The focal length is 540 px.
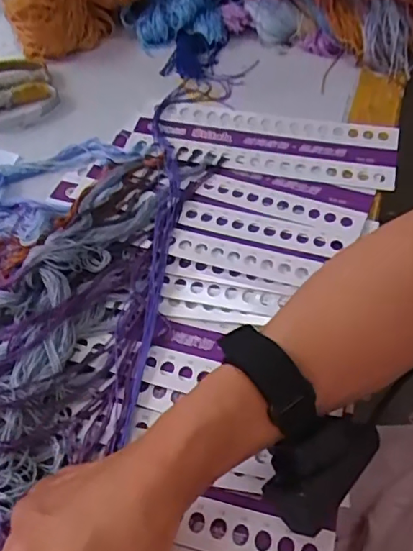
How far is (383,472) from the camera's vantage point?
1.399 ft

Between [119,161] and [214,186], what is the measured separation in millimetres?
90

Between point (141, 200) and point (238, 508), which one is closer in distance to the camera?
point (238, 508)

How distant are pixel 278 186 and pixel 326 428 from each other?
25.5 cm

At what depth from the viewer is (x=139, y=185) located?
49.2 centimetres

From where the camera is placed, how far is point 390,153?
1.692ft

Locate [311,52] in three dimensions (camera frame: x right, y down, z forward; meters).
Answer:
(0.113, -0.241, 0.624)

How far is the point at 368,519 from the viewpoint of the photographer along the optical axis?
1.295 feet

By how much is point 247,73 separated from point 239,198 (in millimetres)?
190

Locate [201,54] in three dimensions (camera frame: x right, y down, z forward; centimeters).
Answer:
(-0.7, -24.1, 61.9)

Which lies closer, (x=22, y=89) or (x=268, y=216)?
(x=268, y=216)

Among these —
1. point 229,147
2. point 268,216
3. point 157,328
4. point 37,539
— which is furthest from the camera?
point 229,147

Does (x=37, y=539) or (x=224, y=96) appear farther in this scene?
(x=224, y=96)

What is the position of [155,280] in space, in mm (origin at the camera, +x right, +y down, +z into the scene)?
(-40, 4, 422)

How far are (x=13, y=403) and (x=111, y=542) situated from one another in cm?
13.5

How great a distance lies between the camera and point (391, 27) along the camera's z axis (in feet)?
1.942

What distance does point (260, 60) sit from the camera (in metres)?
0.611

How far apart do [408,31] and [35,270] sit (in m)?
0.456

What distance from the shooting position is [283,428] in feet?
0.923

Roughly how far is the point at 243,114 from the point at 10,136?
0.235 m

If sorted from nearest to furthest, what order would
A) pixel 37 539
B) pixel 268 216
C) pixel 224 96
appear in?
pixel 37 539, pixel 268 216, pixel 224 96

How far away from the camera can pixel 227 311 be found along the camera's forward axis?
1.333 ft

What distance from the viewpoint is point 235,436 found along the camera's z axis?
0.889 feet
